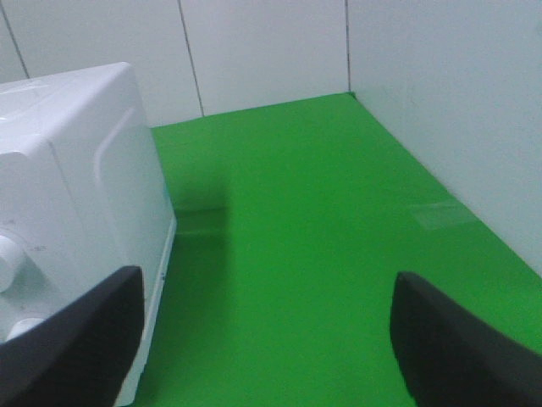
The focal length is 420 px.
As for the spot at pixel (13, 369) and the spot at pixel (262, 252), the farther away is the spot at pixel (262, 252).
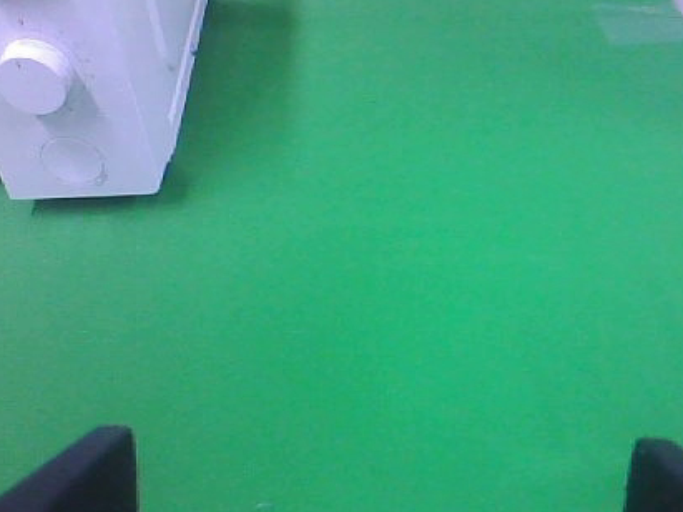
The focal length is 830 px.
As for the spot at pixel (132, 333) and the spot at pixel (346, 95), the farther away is the spot at pixel (346, 95).
